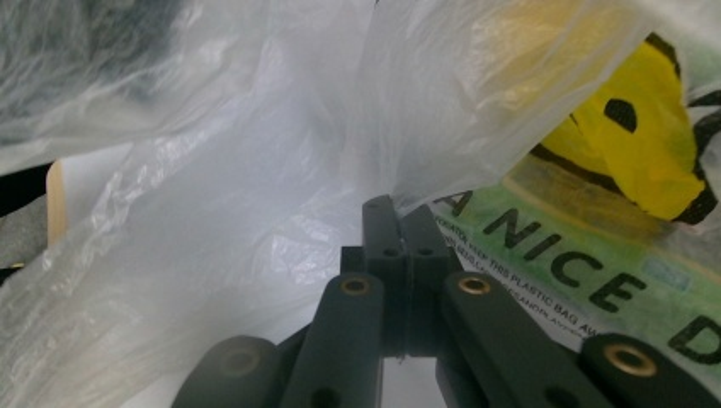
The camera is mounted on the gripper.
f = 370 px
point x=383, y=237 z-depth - 88 mm
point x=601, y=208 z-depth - 136 mm
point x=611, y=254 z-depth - 130 mm
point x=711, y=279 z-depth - 118 mm
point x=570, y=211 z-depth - 141 mm
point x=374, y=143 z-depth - 164 mm
